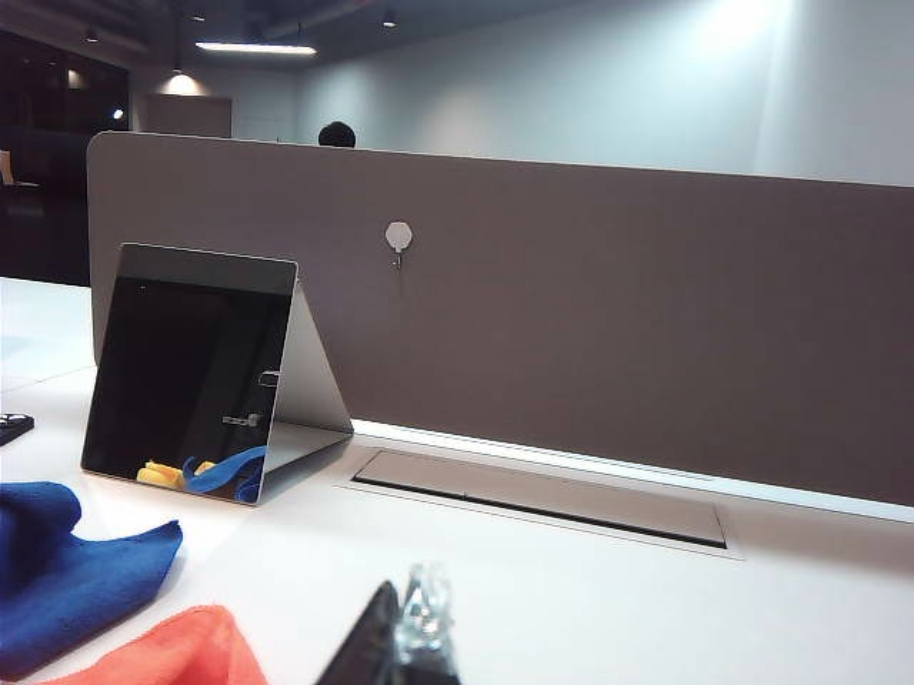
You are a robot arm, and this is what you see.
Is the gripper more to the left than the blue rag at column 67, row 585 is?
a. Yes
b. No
b.
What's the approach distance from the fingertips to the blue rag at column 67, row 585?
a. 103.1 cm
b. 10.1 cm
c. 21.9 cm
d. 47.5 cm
c.
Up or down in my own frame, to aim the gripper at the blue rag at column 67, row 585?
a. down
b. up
a.
